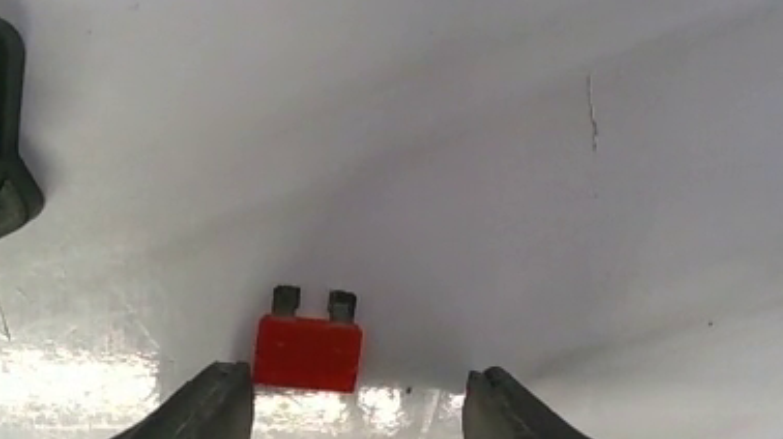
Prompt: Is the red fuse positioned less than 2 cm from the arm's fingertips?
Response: yep

